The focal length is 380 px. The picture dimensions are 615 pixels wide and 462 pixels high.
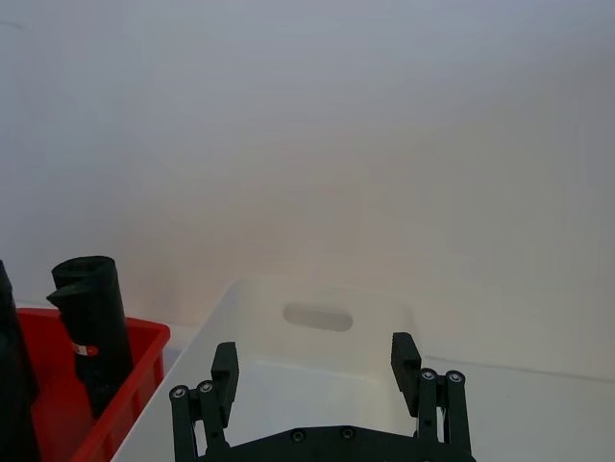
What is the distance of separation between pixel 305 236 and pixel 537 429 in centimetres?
32.5

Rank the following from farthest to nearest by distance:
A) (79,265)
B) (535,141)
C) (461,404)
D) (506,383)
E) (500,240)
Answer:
1. (506,383)
2. (500,240)
3. (535,141)
4. (79,265)
5. (461,404)

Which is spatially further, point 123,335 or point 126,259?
point 126,259

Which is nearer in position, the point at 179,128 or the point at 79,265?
the point at 79,265

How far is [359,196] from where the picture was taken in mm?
418

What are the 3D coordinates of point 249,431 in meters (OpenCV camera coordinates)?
(-0.055, 0.194, 0.365)

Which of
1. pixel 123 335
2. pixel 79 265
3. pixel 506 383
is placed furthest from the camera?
pixel 506 383

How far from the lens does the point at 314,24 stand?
14.15 inches

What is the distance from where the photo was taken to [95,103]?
411 millimetres

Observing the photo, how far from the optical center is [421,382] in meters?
0.14

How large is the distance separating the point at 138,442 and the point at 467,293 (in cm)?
36.8

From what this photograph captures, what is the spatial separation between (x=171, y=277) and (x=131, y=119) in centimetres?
19.7

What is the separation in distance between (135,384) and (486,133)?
0.41 m

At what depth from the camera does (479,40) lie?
34.9 centimetres

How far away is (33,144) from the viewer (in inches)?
17.19

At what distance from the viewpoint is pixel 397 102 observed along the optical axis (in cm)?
37.7

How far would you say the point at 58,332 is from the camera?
40.3cm

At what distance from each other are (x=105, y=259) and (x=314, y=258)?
22.4 centimetres

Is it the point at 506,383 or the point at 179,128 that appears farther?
the point at 506,383

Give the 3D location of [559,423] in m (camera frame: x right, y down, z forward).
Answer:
(0.276, 0.208, 0.408)

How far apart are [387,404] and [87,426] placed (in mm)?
296

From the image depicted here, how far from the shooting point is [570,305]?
436 mm

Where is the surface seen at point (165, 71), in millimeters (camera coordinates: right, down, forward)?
(-146, -166, 391)
